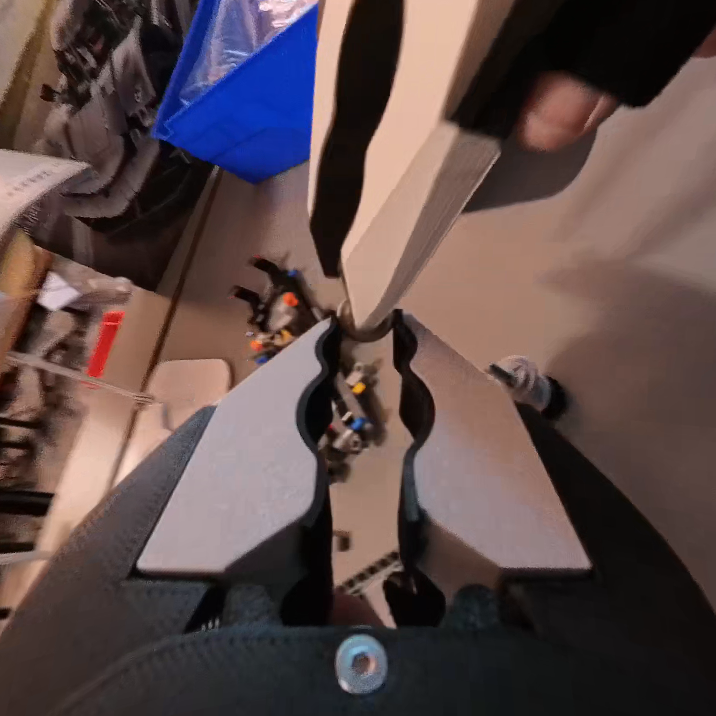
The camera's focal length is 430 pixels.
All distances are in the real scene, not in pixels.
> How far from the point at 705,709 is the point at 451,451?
4.6 cm
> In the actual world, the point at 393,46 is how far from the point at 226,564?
12.1 cm
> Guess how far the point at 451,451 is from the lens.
8.2 cm
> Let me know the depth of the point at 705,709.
4.8 cm
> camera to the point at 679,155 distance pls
18.6 cm
